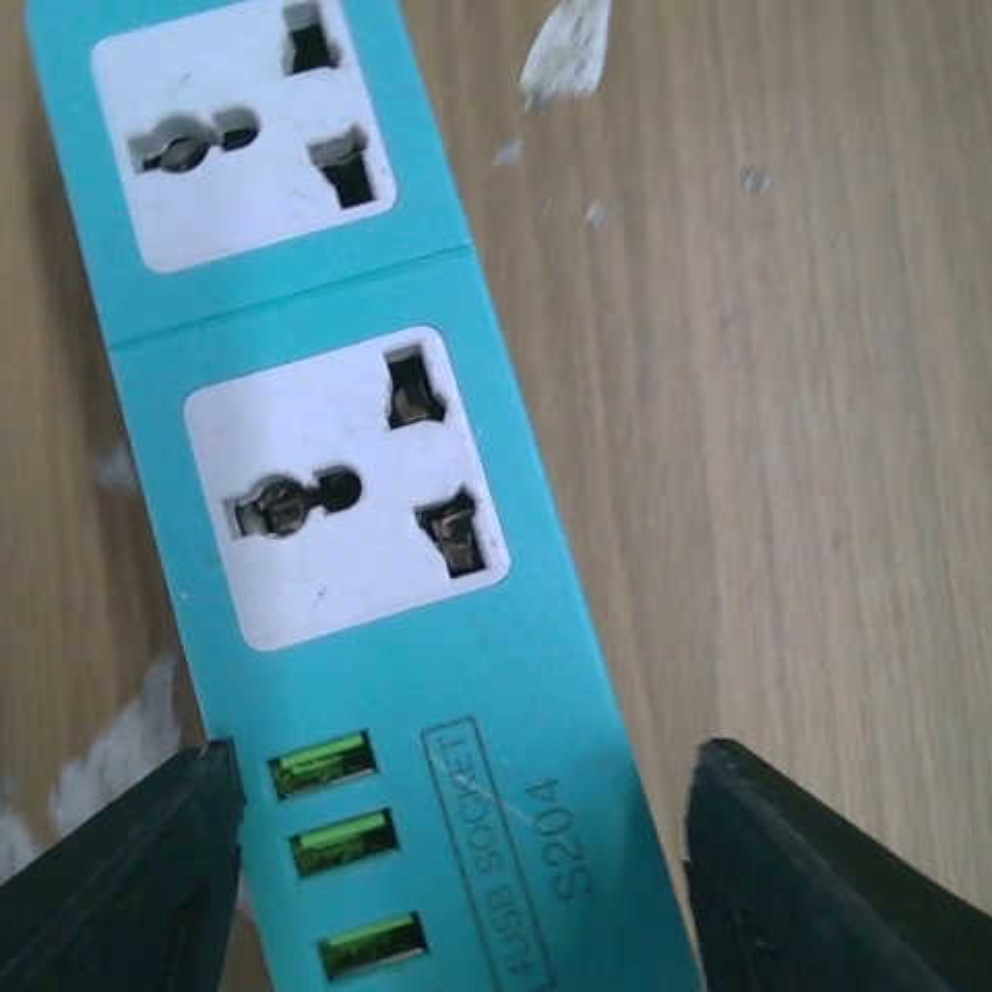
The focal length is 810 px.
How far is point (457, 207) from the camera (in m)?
0.099
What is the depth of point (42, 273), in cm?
13.4
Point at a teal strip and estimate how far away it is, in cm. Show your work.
Location: (397, 621)
Endpoints: (159, 553), (535, 448)
Apparent size = √((535 − 159)² + (553 − 448)²) = 390 px
Physical size ≈ 4.5 cm
Distance from the camera = focal length × physical size / apparent size = 810 × 4.5 / 390 = 9.3 cm
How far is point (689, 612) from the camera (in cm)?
12.9
